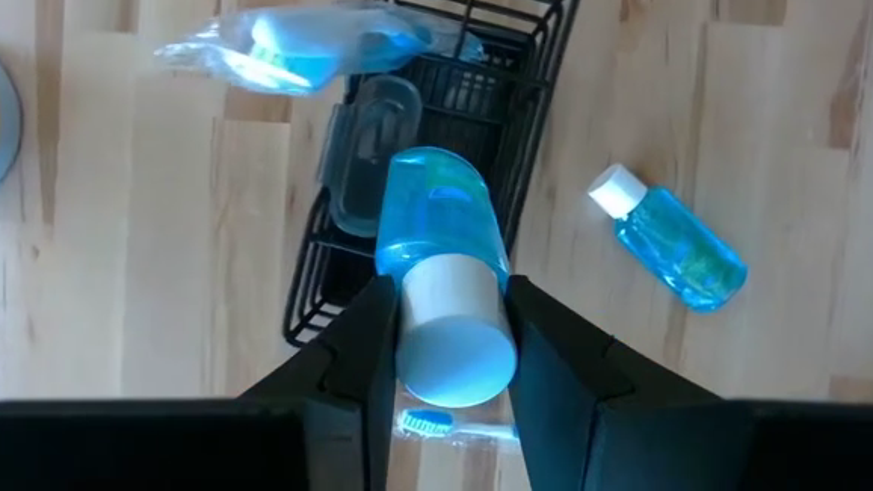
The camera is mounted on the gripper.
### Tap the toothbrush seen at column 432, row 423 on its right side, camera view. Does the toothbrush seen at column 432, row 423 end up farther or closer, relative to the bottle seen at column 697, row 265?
farther

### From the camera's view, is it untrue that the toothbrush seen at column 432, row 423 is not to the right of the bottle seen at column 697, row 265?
no

